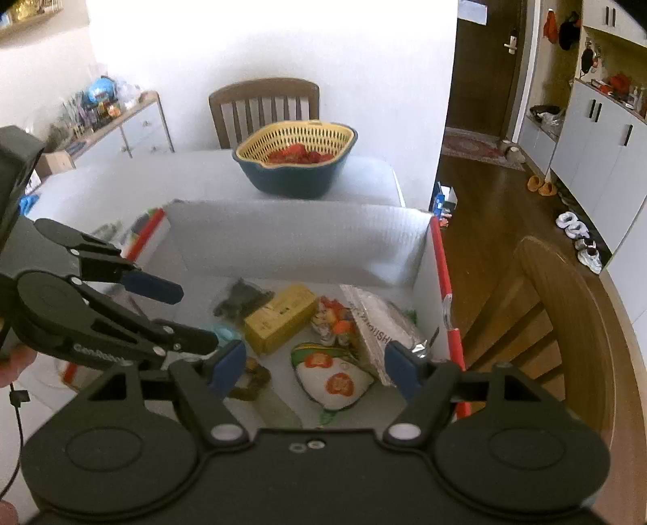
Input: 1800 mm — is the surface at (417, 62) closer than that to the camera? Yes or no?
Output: yes
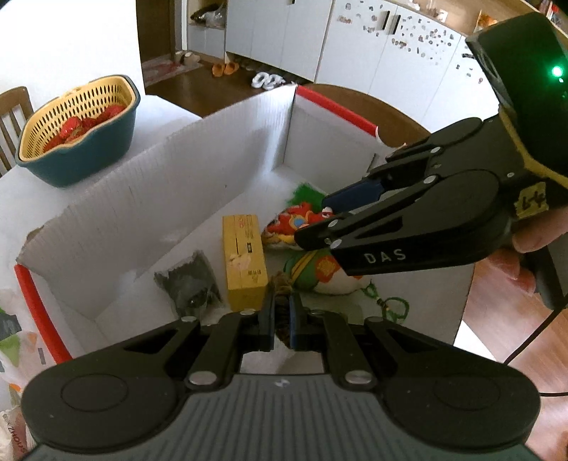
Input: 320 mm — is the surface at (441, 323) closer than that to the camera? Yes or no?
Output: yes
